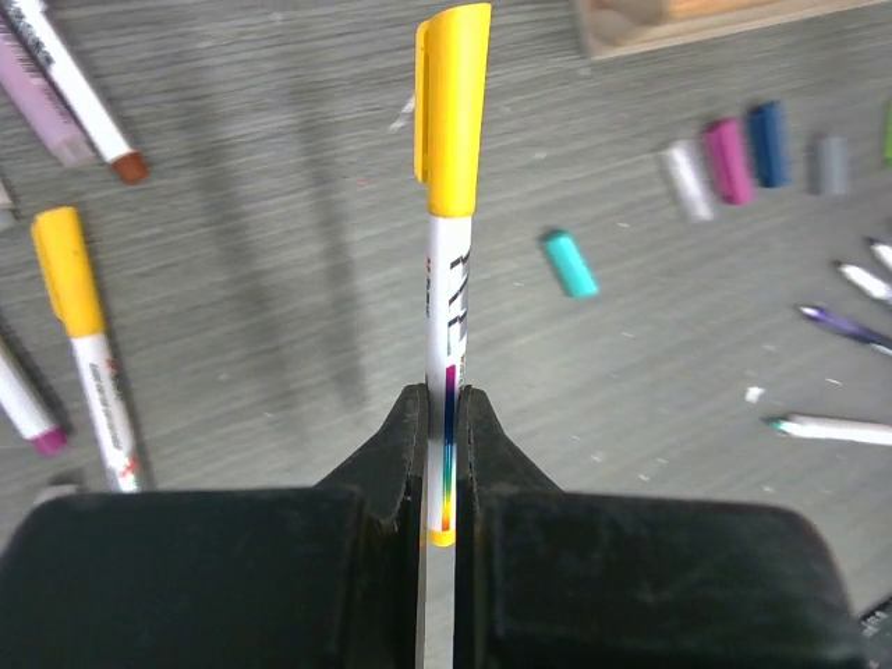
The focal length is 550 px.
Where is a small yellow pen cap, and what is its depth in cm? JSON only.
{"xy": [450, 41], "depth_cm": 10.3}
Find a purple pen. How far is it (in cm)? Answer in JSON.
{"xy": [32, 94], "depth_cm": 16.5}
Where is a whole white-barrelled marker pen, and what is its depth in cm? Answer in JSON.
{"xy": [63, 70], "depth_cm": 16.7}
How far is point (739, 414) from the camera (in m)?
0.303
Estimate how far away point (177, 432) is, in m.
0.203
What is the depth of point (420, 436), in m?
0.105
